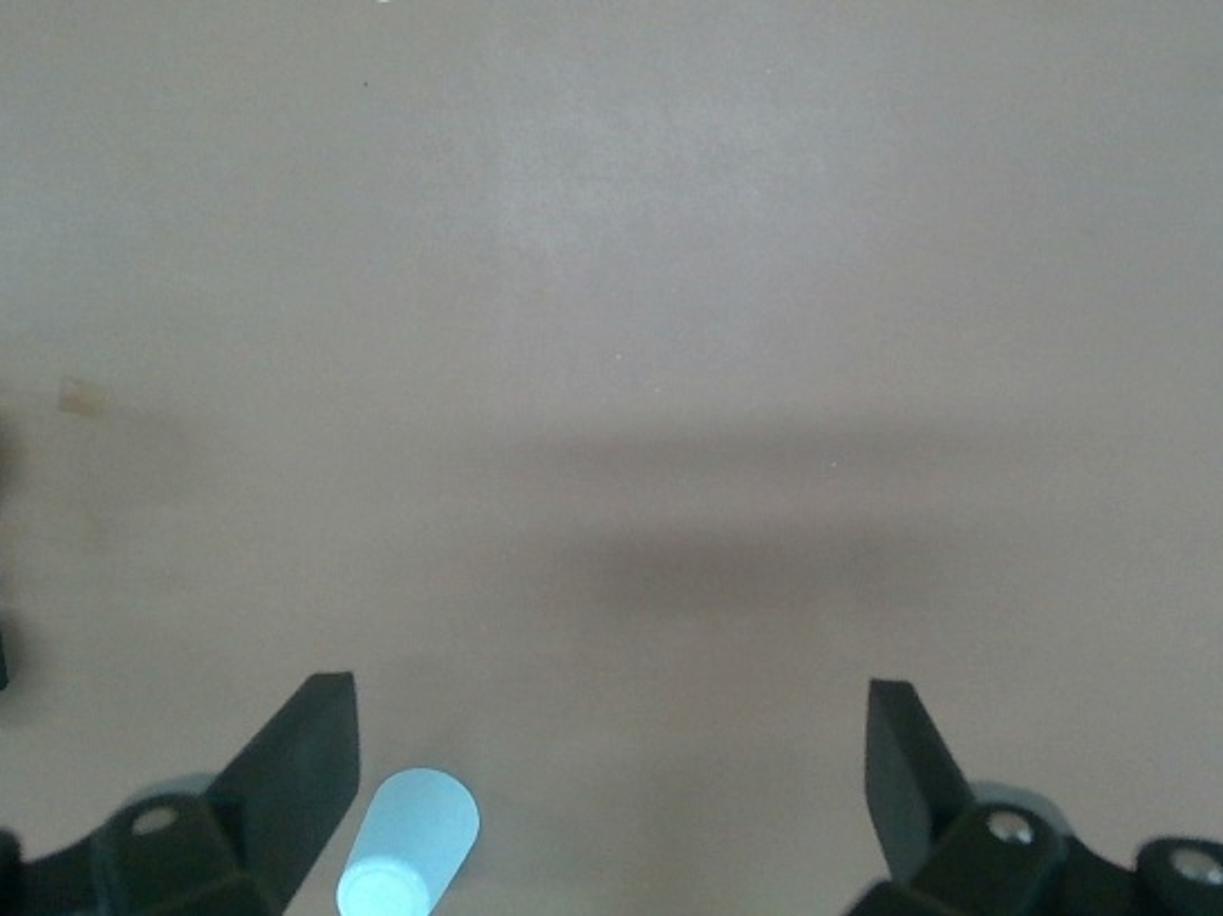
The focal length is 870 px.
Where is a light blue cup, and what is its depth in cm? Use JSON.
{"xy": [419, 825], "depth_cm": 54.7}
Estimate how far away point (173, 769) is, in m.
0.595
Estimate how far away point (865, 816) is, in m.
0.590
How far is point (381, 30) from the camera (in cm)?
53.1
